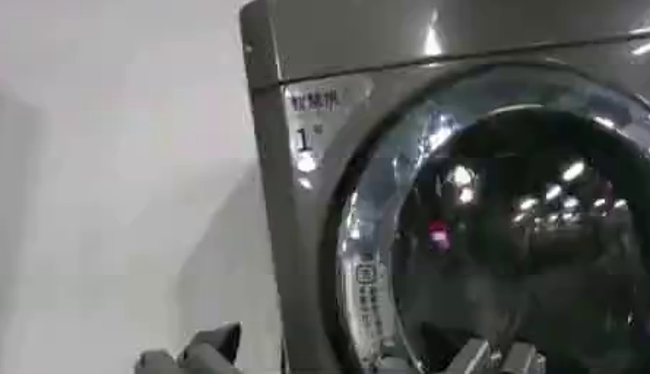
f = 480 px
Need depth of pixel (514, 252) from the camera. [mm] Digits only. 696
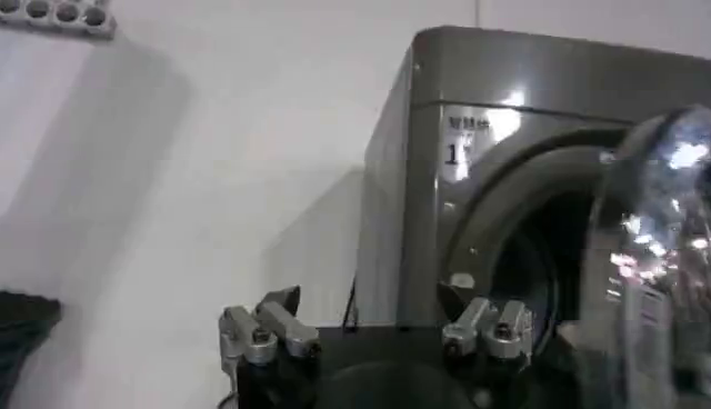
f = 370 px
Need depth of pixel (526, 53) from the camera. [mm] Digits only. 596
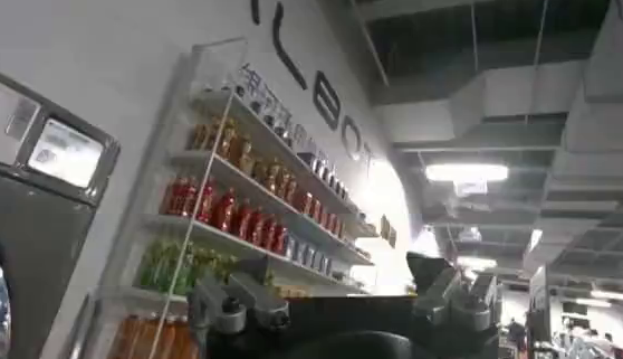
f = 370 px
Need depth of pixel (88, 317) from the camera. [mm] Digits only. 1604
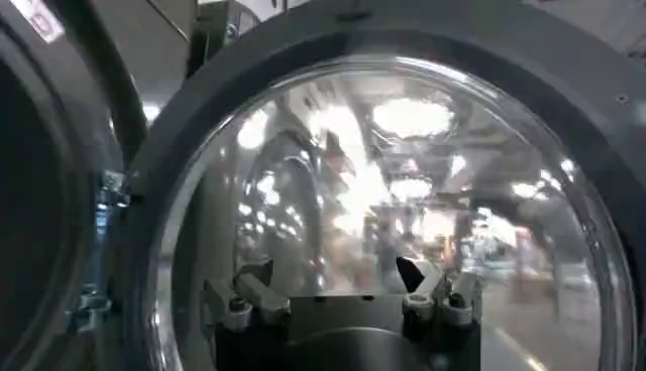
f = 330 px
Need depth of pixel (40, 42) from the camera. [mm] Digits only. 304
